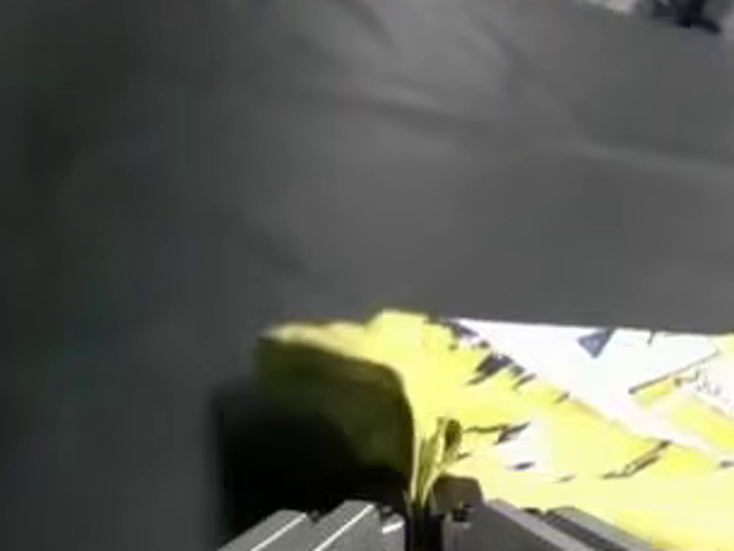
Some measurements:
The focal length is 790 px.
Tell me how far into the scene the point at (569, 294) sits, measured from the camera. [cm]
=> ~36 cm
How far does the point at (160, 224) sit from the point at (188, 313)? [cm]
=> ~5 cm
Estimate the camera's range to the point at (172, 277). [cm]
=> ~31 cm
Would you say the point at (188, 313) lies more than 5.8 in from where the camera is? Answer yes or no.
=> Yes
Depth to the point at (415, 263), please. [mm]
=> ~346 mm
